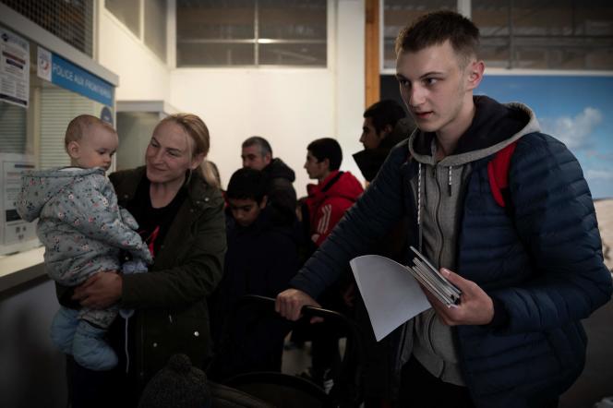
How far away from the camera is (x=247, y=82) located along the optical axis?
7723 mm

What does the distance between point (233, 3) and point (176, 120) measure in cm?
661

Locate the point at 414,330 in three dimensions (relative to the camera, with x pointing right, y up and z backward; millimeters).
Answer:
(319, -373, -1438)

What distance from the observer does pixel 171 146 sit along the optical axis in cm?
179

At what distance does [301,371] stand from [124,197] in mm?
2504

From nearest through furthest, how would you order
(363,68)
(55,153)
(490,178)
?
(490,178) → (55,153) → (363,68)

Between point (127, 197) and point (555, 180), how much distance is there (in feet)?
4.79

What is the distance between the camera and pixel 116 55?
5367mm

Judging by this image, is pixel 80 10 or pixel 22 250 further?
pixel 80 10

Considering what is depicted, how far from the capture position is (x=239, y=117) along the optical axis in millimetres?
7723

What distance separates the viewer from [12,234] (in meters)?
2.46

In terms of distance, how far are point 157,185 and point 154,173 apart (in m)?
0.11

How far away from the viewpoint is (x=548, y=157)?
1104 millimetres

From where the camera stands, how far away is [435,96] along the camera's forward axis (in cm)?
120

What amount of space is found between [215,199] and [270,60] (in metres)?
6.41

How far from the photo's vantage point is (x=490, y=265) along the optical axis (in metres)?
1.18

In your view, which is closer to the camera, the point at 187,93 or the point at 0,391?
the point at 0,391

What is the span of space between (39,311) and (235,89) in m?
5.69

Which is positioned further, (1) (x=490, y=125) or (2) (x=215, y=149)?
(2) (x=215, y=149)

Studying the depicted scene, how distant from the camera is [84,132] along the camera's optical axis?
179 cm

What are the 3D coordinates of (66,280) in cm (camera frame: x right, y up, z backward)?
(-82, -26, -167)

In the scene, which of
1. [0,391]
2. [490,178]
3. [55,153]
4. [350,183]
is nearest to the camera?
[490,178]

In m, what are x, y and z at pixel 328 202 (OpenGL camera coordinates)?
(0.15, 0.01, -3.40)
